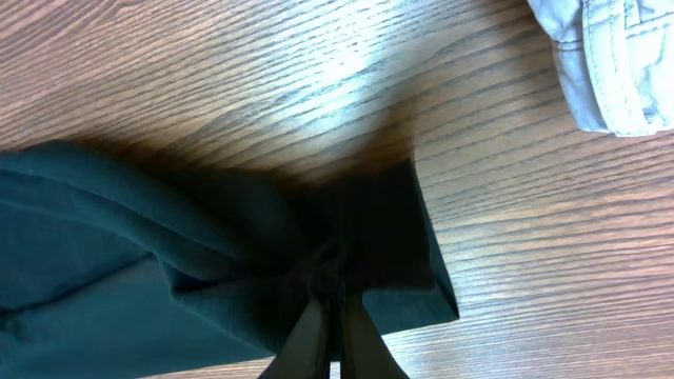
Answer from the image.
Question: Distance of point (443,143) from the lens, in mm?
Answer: 220 mm.

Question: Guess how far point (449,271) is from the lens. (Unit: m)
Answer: 0.255 m.

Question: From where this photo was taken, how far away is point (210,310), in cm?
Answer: 24.7 cm.

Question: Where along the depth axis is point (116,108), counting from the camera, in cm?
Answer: 24.6 cm.

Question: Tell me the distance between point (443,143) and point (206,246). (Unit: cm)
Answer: 18.2 cm.

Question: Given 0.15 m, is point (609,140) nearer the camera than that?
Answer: No.

